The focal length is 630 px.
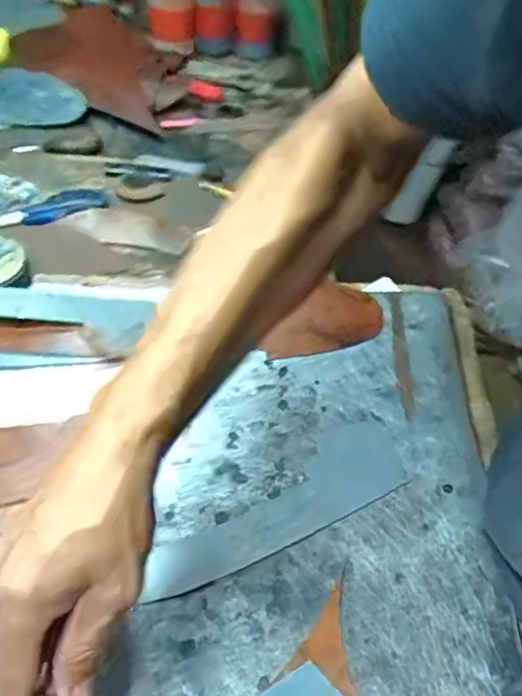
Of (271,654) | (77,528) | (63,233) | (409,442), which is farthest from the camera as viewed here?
(63,233)

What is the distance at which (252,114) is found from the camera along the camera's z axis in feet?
3.129

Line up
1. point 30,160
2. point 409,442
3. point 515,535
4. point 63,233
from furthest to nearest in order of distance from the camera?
point 30,160 → point 63,233 → point 409,442 → point 515,535

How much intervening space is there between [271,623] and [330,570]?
0.167 ft

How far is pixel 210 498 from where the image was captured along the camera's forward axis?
0.440 m

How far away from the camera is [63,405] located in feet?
1.608

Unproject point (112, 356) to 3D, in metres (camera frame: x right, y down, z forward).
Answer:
(-0.123, 0.007, 0.526)

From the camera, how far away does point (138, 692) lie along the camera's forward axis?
0.353m

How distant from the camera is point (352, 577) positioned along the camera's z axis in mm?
404

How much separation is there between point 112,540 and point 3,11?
107.4 centimetres

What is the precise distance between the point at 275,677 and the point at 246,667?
0.017m

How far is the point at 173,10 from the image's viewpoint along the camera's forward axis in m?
1.044

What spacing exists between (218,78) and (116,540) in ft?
3.021

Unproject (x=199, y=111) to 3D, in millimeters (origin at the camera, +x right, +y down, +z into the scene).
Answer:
(-91, -351, 946)

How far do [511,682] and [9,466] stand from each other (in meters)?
0.350

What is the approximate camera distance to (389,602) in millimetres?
393

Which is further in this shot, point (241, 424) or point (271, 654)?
point (241, 424)

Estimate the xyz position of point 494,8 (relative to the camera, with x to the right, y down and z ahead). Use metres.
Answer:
(0.094, -0.137, 0.254)

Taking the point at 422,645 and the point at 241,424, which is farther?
the point at 241,424

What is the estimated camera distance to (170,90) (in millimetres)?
934

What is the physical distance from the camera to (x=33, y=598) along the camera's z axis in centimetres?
27.1

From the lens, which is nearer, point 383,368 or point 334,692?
point 334,692

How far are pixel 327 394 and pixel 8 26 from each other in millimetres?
892
